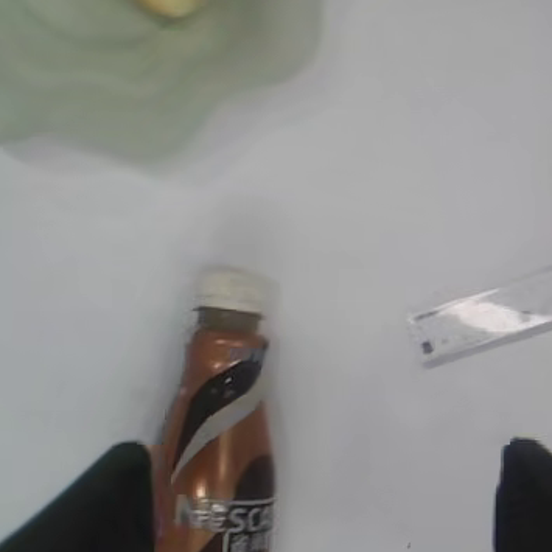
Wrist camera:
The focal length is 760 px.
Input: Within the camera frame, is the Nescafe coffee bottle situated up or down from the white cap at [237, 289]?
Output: down
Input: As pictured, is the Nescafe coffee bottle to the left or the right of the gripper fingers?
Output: left
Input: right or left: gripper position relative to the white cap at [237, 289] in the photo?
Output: right
